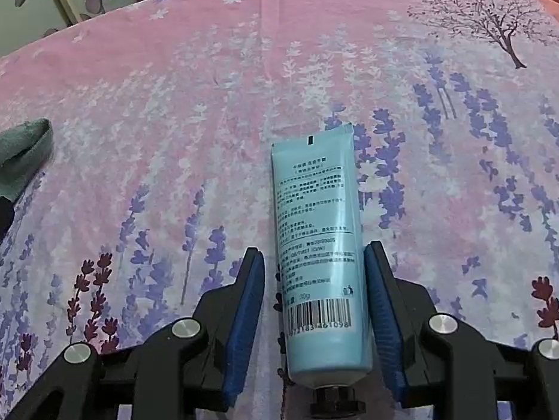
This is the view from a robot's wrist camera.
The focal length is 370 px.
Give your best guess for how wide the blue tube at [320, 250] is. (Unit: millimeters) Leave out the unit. 28
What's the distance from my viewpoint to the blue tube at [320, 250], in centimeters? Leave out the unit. 11.3
